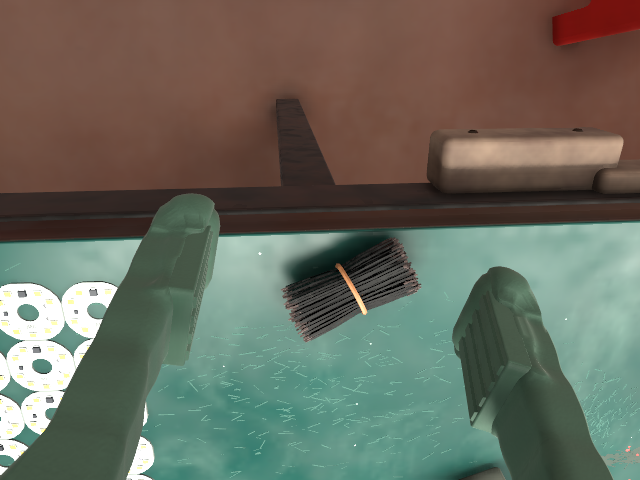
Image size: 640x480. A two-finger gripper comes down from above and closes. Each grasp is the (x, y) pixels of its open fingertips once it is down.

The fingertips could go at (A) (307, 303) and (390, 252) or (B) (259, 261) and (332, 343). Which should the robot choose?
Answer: B

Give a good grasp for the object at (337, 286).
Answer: [[324, 239], [369, 313]]

